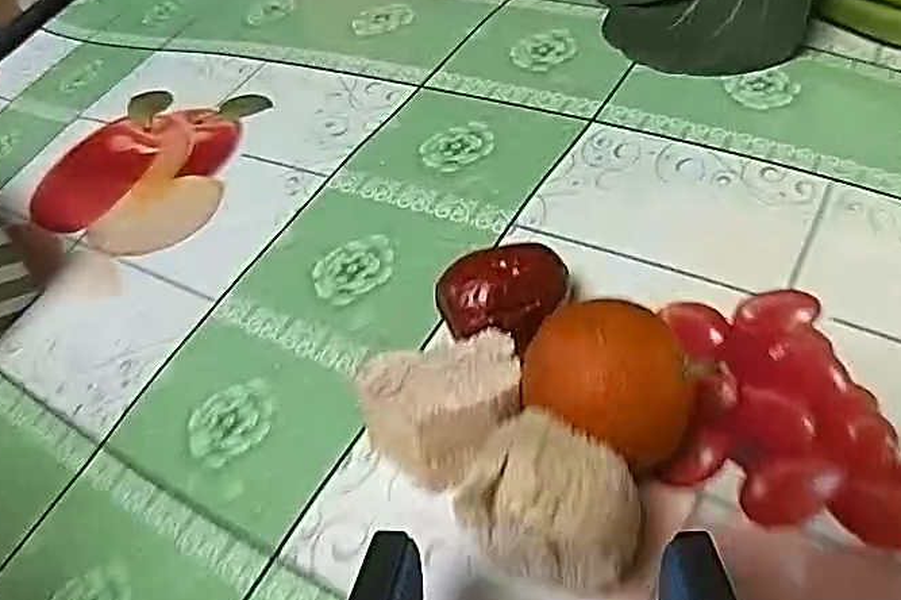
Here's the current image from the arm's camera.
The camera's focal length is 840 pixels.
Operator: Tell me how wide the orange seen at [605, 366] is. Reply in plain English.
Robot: Looks like 2.9 centimeters.
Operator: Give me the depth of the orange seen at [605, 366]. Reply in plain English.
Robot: That's 13.7 centimeters.
